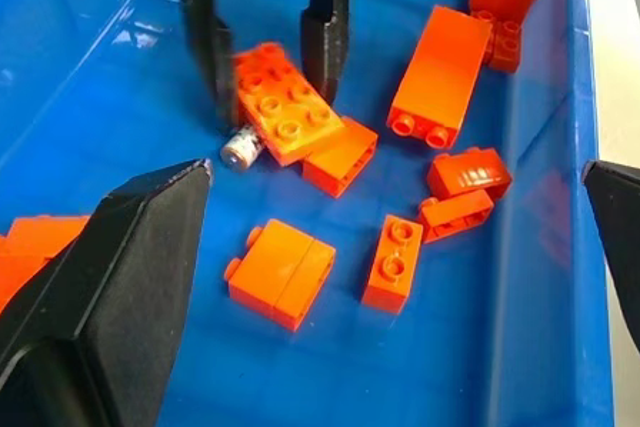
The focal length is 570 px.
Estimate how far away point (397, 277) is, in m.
0.191
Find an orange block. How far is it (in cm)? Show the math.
Location: (436, 86)
Endpoints: (409, 65), (472, 89)
Size in the image = sqrt((472 - 409)**2 + (89 - 65)**2) = 67 px
Physical size ~ 2.9 cm
Distance from the camera = focal length * physical size / size in the image = 570 * 2.9 / 67 = 24.7 cm
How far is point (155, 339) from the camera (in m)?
0.074
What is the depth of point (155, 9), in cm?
28.1
